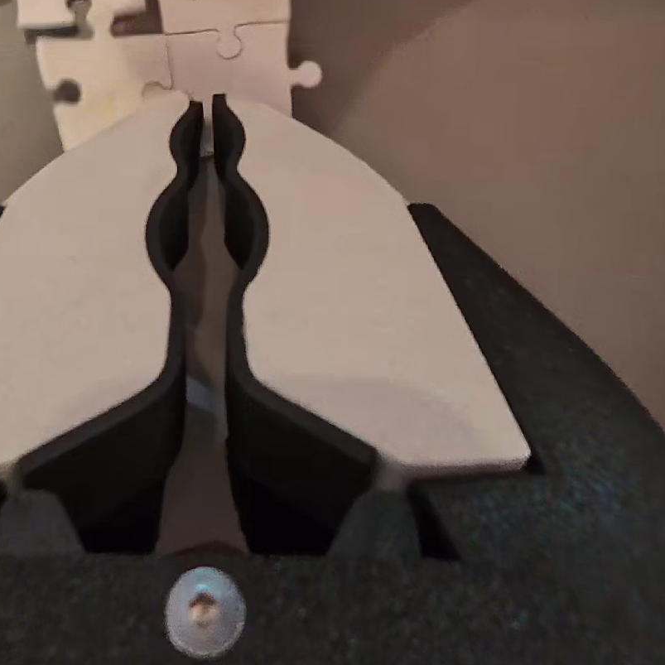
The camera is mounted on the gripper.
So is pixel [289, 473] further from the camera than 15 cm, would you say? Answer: Nope.
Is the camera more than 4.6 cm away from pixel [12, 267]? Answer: Yep.
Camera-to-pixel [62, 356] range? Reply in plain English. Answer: Relative to the camera, pixel [62, 356] sits at a depth of 7.2 cm.
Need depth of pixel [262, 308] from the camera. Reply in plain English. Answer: Relative to the camera, pixel [262, 308] sits at a depth of 8.1 cm.
